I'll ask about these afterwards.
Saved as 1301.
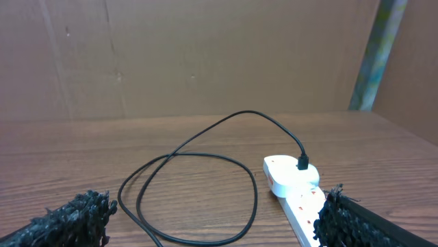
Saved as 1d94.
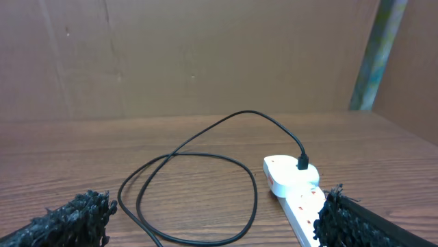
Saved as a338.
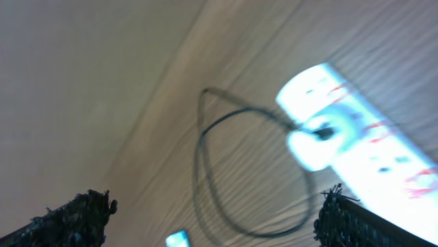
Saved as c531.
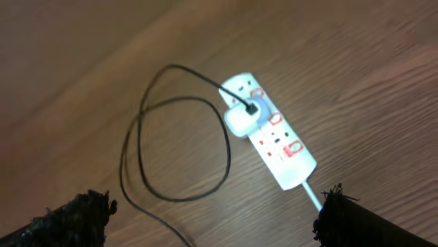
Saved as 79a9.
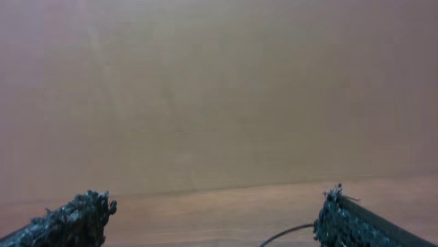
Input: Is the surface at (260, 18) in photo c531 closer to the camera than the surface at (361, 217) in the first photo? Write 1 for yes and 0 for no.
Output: 0
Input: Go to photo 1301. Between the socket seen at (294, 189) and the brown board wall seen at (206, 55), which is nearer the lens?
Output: socket
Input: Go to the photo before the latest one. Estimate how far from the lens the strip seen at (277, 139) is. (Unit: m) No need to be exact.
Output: 0.35
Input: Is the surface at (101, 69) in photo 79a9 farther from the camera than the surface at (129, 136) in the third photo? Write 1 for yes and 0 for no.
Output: 0
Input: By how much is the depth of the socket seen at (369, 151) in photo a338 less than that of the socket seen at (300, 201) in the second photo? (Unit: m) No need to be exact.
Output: 0.08
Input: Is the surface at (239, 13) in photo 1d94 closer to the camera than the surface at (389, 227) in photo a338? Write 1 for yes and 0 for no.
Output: 0
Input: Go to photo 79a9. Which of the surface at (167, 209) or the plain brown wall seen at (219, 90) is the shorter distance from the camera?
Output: plain brown wall seen at (219, 90)
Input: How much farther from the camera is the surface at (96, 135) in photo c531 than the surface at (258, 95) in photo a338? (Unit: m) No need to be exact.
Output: 0.16
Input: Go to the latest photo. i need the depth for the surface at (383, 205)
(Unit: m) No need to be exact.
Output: 0.45
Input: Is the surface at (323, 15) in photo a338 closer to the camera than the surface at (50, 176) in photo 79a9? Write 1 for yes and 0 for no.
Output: 1
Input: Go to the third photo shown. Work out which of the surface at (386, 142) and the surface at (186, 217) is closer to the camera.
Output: surface at (386, 142)
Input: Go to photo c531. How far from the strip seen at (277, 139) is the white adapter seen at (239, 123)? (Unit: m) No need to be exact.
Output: 0.07
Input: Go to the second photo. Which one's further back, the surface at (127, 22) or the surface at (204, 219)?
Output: surface at (127, 22)
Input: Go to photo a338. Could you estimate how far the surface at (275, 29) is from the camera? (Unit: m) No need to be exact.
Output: 0.32
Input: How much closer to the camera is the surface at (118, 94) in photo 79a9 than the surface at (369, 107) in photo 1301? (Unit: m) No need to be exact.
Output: 0.14
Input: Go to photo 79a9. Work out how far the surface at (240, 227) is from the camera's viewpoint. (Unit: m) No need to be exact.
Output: 0.49
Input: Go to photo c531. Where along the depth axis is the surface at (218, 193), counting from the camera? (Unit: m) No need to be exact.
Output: 0.39
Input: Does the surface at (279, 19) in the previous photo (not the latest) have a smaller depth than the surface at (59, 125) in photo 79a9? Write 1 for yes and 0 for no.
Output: 1
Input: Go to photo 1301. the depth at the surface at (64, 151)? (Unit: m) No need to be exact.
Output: 0.47
